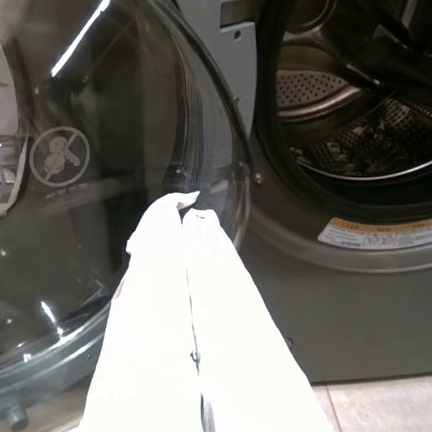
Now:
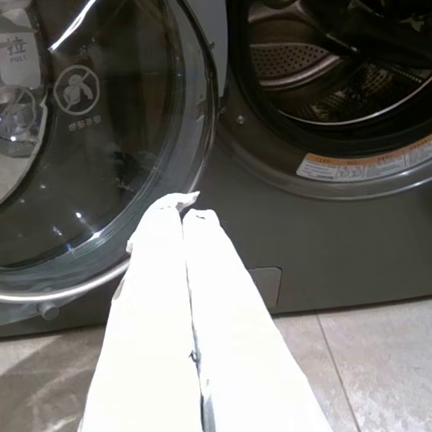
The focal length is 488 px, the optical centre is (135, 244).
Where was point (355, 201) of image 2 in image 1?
[383, 274]
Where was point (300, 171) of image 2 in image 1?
[322, 237]
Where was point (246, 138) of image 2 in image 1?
[263, 201]
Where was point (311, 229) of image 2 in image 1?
[329, 300]
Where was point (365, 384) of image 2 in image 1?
out of view
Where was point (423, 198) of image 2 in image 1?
out of view
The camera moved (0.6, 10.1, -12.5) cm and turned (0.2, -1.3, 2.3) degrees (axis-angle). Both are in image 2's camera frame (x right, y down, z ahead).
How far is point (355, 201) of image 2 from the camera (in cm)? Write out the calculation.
In image 1: (383, 274)
Lens distortion: small
With the camera's turn undone = (383, 274) rotated by (-0.2, 1.3, -2.3) degrees = (398, 266)
Disparity in y = 266 - 201 = 65 px
Pixels from centre = 266 - 244 = 22 px
Depth = (focal length * move down - pixels from centre * move ahead) / disparity = (488 * 10.1 - 22 * (-12.5)) / 65 = (4928.8 - (-275)) / 65 = 5203.8 / 65 = 80.1 cm
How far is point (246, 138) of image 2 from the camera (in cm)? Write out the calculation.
In image 1: (263, 201)
Lens distortion: small
With the camera's turn undone = (263, 201) rotated by (-0.2, 1.3, -2.3) degrees = (273, 197)
Disparity in y = 197 - 138 = 59 px
Pixels from centre = 197 - 244 = -47 px
Depth = (focal length * move down - pixels from centre * move ahead) / disparity = (488 * 10.1 - (-47) * (-12.5)) / 59 = (4928.8 - 587.5) / 59 = 4341.3 / 59 = 73.6 cm
